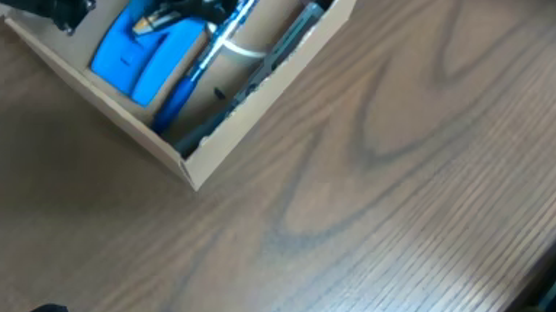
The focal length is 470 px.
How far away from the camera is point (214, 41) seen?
364mm

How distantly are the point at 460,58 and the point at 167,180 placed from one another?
262 millimetres

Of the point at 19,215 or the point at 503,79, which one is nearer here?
the point at 19,215

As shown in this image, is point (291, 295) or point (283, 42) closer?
point (291, 295)

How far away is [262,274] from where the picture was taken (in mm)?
345

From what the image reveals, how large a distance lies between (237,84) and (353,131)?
9.9 cm

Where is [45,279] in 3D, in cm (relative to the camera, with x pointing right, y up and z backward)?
(-16.6, -8.8, -33.6)

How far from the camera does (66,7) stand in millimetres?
248

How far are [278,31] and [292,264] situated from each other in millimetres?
189

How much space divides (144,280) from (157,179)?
75mm

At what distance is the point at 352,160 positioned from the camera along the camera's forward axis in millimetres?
370

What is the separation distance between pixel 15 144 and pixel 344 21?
0.27 metres

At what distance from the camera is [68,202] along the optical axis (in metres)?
0.35

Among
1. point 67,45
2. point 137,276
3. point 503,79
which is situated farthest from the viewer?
point 503,79

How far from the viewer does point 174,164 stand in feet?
0.99

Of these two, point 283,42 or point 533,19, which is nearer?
point 283,42

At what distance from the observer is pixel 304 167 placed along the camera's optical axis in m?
0.37

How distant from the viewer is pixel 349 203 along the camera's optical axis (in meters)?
0.36

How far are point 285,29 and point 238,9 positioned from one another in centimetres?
4.2

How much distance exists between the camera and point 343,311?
13.50 inches

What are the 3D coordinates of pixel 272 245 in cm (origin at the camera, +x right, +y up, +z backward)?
(-0.4, -6.7, -35.1)

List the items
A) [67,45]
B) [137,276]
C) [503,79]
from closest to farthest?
1. [137,276]
2. [67,45]
3. [503,79]

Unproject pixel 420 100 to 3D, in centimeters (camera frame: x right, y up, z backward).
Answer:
(11.7, 4.5, -38.6)
